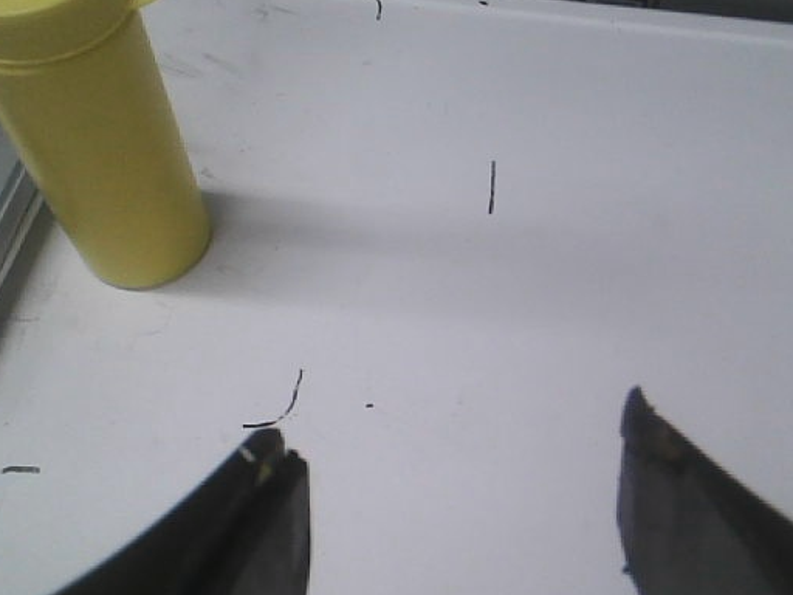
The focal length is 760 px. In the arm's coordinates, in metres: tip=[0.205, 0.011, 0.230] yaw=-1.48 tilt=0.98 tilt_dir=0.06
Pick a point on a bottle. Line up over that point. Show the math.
Bottle: at (51, 41)
Spot straight below the gripper: below the image
Offset right in the image ≈ -0.127 m
Offset up in the image ≈ 0.166 m
Image right, in the arm's axes = (cos(yaw), sin(yaw)) = (cos(-1.48), sin(-1.48)) = (0.091, -0.996)
Image up, in the arm's axes = (-sin(yaw), cos(yaw)) = (0.996, 0.091)
Move = offset right * image right + offset up * image up = -0.127 * (0.091, -0.996) + 0.166 * (0.996, 0.091) = (0.154, 0.142) m
Goal = tip + move = (0.205, 0.011) + (0.154, 0.142) = (0.359, 0.153) m
Distance to move = sqrt(0.154^2 + 0.142^2) = 0.209 m
Lined up before the move (within 0.02 m)? 0.209 >= 0.02, so no
